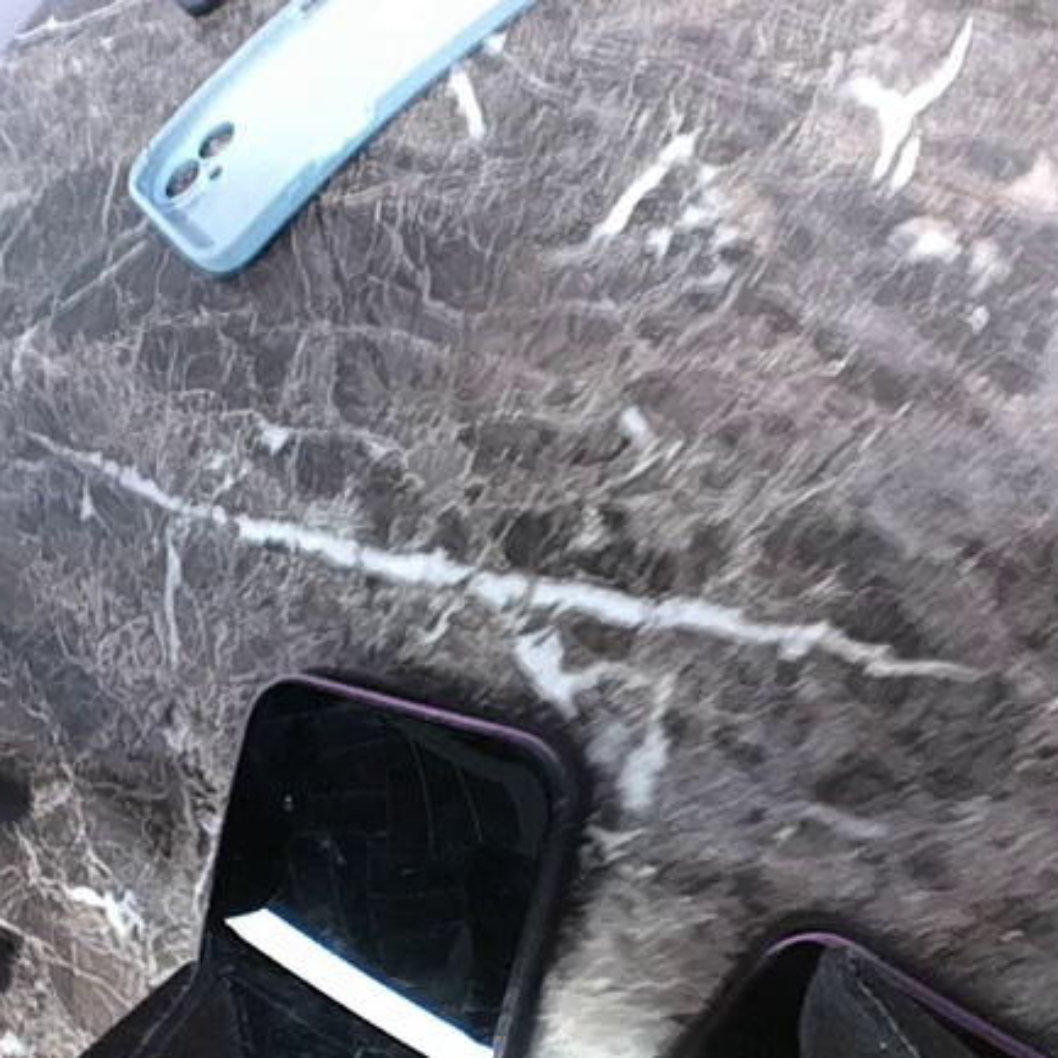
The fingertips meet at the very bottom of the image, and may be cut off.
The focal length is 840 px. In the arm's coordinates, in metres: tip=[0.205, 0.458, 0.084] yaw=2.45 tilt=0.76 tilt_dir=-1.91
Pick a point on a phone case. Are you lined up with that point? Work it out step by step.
Phone case: at (311, 86)
Where the gripper would land if lowered straight down: (631, 931)
Error right in the picture ~ -0.090 m
Error up in the picture ~ 0.241 m
Picture right, in the arm's axes = (cos(yaw), sin(yaw)) = (cos(2.45), sin(2.45)) = (-0.770, 0.638)
Picture up, in the arm's axes = (-sin(yaw), cos(yaw)) = (-0.638, -0.770)
Move = error right * picture right + error up * picture up = -0.090 * (-0.770, 0.638) + 0.241 * (-0.638, -0.770) = (-0.084, -0.243) m
New position = tip + move = (0.205, 0.458) + (-0.084, -0.243) = (0.121, 0.215) m
Distance to move = sqrt((-0.084)**2 + (-0.243)**2) = 0.257 m
Lined up (within 0.02 m)? 0.257 >= 0.02, so no
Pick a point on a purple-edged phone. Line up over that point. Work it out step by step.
Purple-edged phone: at (399, 831)
Where the gripper would land if lowered straight down: (631, 931)
Error right in the picture ~ -0.049 m
Error up in the picture ~ 0.019 m
Picture right, in the arm's axes = (cos(yaw), sin(yaw)) = (cos(2.45), sin(2.45)) = (-0.770, 0.638)
Picture up, in the arm's axes = (-sin(yaw), cos(yaw)) = (-0.638, -0.770)
Move = error right * picture right + error up * picture up = -0.049 * (-0.770, 0.638) + 0.019 * (-0.638, -0.770) = (0.026, -0.046) m
New position = tip + move = (0.205, 0.458) + (0.026, -0.046) = (0.231, 0.412) m
Distance to move = sqrt(0.026**2 + (-0.046)**2) = 0.053 m
Lined up already (within 0.02 m)? 0.053 >= 0.02, so no
